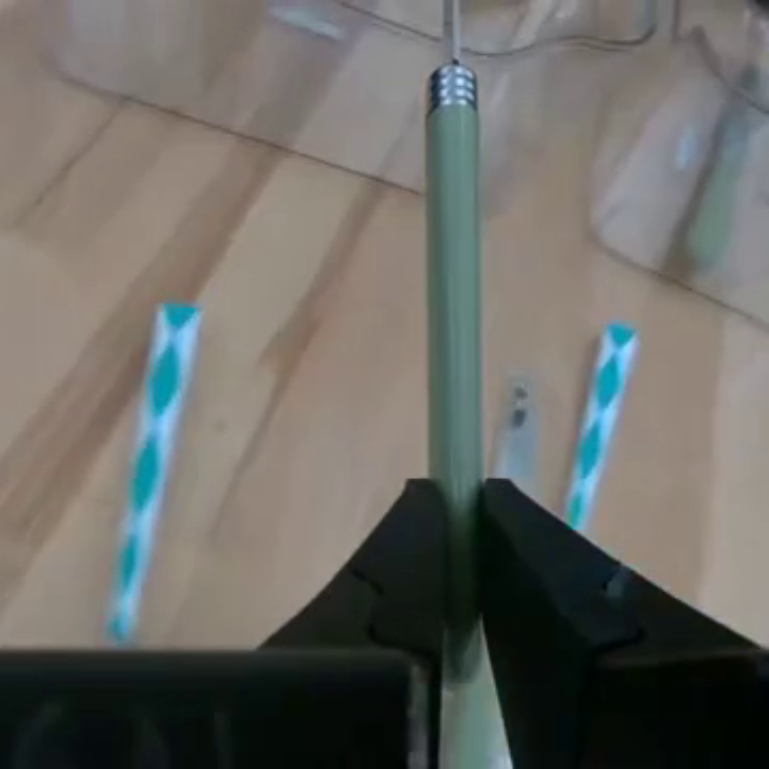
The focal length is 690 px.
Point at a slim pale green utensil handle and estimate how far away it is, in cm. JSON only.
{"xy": [453, 116], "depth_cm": 10.8}
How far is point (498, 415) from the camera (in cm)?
28.4
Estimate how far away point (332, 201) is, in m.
0.31
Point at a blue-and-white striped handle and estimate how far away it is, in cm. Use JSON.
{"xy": [178, 317], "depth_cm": 25.4}
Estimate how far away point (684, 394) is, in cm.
31.9
